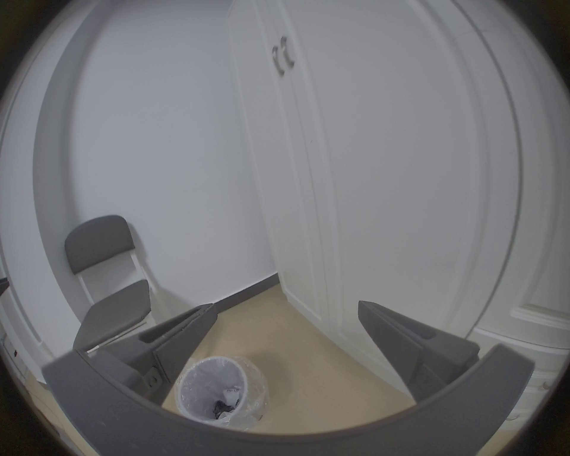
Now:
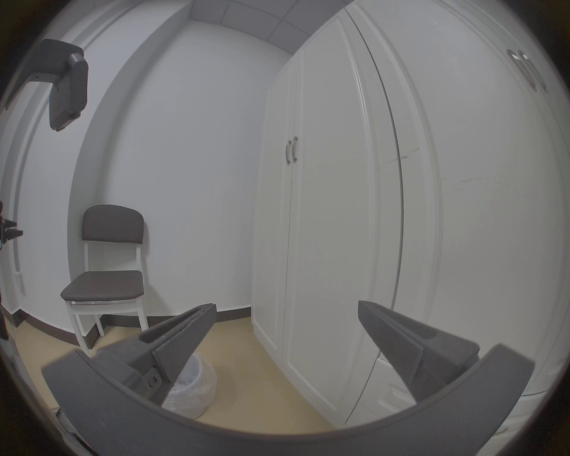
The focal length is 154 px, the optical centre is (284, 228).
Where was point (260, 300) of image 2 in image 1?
[287, 265]
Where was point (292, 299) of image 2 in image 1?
[336, 263]
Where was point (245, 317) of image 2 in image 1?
[274, 286]
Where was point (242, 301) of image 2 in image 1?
[267, 270]
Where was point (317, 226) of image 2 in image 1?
[362, 146]
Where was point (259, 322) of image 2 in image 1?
[292, 290]
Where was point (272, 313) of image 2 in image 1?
[307, 282]
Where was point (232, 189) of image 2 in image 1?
[215, 145]
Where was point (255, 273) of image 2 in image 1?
[273, 238]
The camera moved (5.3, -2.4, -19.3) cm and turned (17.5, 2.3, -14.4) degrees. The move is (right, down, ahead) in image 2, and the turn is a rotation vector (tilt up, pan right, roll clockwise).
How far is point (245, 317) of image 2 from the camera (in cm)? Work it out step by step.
Same point in image 1: (274, 286)
Lens distortion: too large to triangulate
Estimated depth ≈ 112.1 cm
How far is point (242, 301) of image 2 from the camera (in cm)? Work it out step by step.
Same point in image 1: (267, 270)
Lens distortion: too large to triangulate
Estimated depth ≈ 111.5 cm
